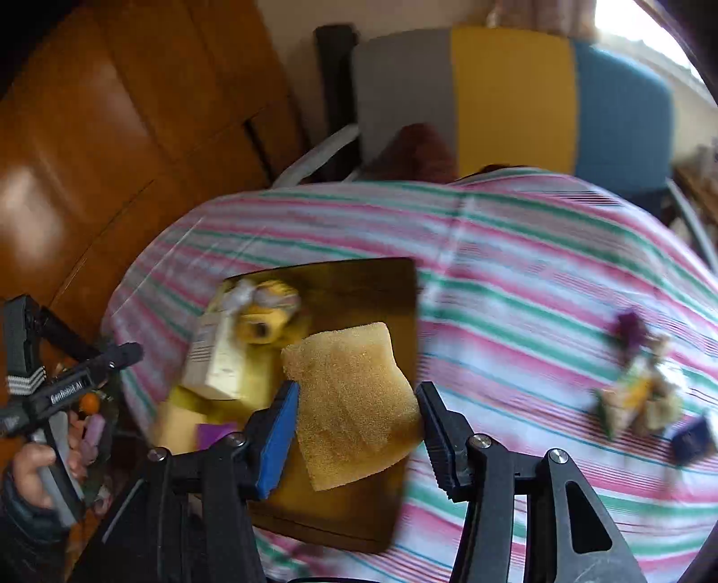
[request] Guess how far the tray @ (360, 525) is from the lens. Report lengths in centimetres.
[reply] 19.1 centimetres.
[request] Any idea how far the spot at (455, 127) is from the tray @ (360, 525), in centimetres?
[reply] 97.2 centimetres.
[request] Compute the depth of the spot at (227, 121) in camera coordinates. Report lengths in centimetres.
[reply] 86.1 centimetres.
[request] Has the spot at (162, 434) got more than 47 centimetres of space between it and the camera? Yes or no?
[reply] No.
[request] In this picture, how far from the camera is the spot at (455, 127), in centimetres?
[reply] 68.6 centimetres.
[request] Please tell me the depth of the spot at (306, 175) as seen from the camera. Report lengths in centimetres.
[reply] 74.2 centimetres.
